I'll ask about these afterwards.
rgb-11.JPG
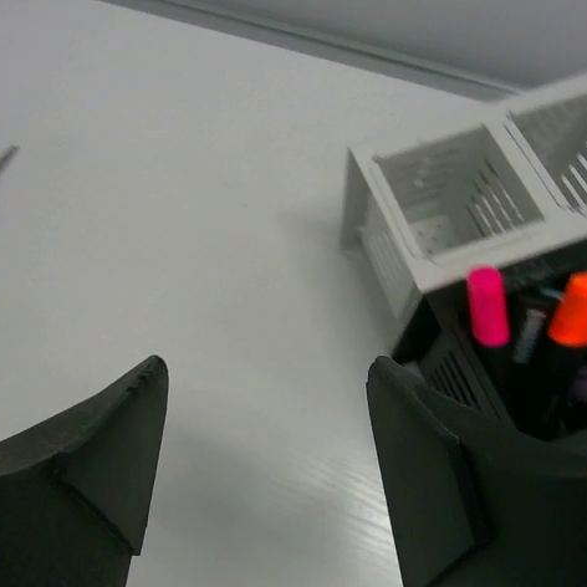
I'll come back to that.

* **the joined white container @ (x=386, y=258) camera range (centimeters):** 35
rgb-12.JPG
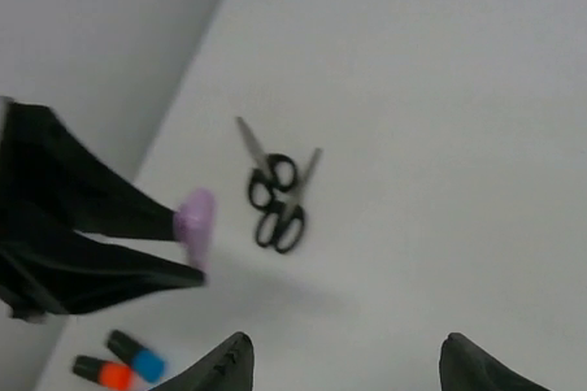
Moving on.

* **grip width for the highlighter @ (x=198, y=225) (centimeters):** 2
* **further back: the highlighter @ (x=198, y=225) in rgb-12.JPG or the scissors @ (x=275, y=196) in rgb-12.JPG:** scissors
